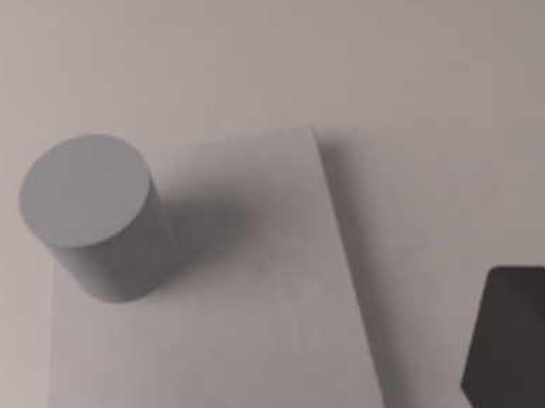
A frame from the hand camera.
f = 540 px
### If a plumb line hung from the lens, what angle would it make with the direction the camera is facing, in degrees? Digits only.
31

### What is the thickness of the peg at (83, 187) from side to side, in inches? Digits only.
1.3

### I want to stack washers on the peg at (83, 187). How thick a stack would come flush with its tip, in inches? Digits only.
1.5

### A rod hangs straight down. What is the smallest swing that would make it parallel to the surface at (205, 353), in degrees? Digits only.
90

